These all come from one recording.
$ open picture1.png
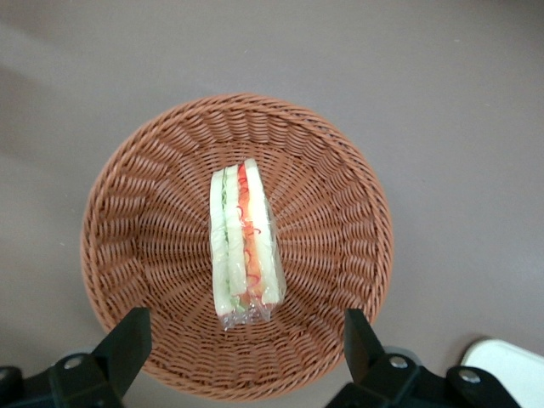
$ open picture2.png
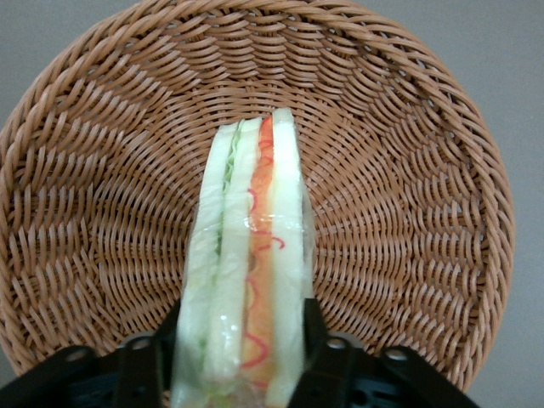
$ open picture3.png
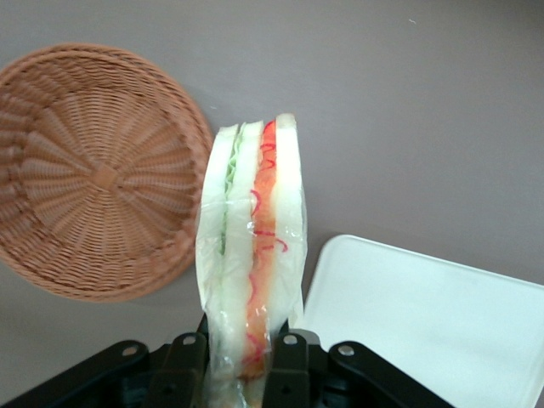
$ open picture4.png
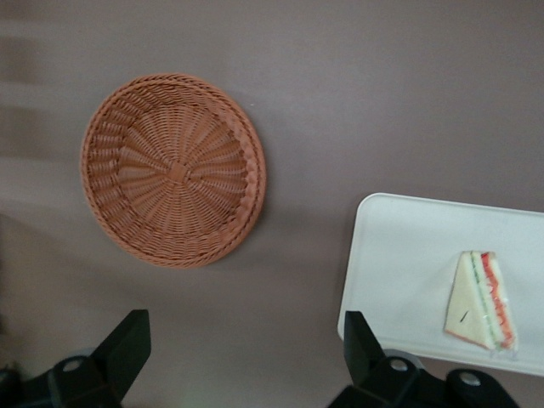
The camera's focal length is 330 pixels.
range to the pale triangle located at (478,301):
47.2 centimeters
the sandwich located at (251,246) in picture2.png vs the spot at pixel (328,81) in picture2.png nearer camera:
The sandwich located at (251,246) in picture2.png
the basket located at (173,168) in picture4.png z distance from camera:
53.2 centimeters
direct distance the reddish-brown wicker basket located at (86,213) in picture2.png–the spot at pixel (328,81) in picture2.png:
17.7 centimeters
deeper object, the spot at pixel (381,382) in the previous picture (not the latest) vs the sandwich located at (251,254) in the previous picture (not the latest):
The sandwich located at (251,254) in the previous picture (not the latest)
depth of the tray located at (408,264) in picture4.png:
53.5 centimeters
